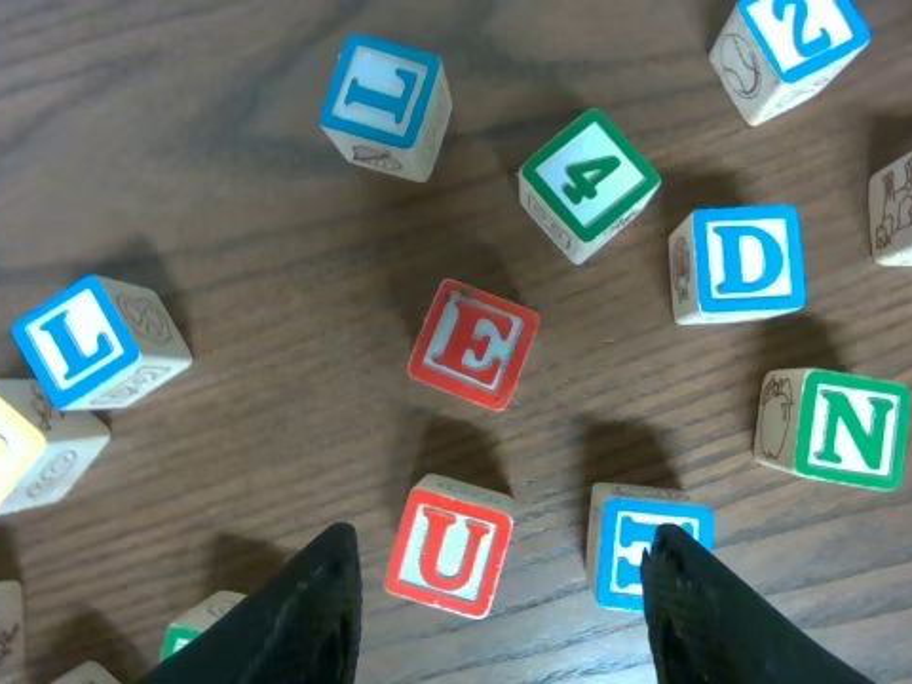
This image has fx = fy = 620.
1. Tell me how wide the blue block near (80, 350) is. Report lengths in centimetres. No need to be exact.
Around 3 cm.
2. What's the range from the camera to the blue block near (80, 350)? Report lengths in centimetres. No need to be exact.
Around 18 cm.
